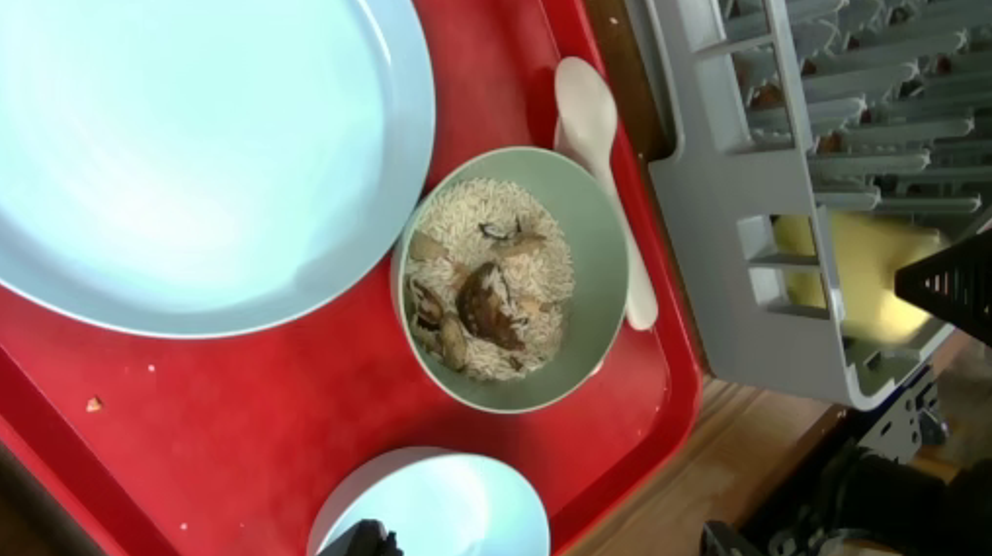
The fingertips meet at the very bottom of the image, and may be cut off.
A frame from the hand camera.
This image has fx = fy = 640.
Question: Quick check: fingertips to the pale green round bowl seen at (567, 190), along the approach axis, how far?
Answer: 23.5 centimeters

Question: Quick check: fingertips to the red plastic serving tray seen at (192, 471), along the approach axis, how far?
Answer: 14.2 centimeters

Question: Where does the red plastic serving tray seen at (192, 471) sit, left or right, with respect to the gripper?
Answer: left

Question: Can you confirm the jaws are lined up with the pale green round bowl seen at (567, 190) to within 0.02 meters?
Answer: yes

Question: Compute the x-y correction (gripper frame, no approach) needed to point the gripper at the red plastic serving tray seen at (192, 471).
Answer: left: 15.0 centimeters, down: 9.9 centimeters

